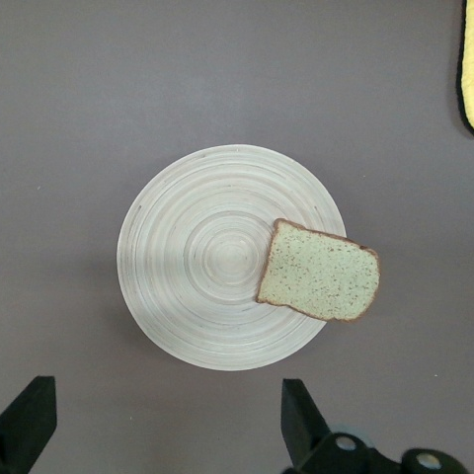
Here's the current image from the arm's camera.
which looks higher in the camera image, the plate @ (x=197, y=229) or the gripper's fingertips the plate @ (x=197, y=229)
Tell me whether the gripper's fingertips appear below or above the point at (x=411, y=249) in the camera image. below
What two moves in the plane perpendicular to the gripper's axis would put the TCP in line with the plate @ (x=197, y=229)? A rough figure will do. 1 cm right, 5 cm up
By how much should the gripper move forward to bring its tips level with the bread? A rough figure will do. about 32 cm
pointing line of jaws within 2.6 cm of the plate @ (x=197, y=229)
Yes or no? no
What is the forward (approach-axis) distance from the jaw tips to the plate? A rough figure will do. about 35 cm
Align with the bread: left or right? right
